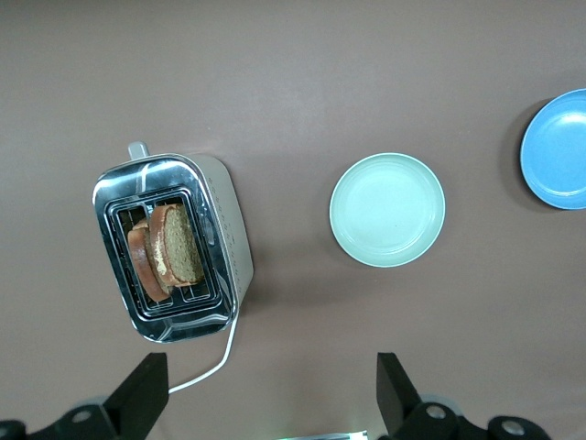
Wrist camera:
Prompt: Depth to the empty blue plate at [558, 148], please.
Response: 0.601 m

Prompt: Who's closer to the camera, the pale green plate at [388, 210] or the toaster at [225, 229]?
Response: the toaster

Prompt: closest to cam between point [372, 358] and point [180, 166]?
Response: point [180, 166]

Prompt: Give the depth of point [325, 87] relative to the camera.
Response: 0.595 m

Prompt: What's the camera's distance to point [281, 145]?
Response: 0.614 m

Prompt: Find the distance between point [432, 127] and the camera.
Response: 0.605 m

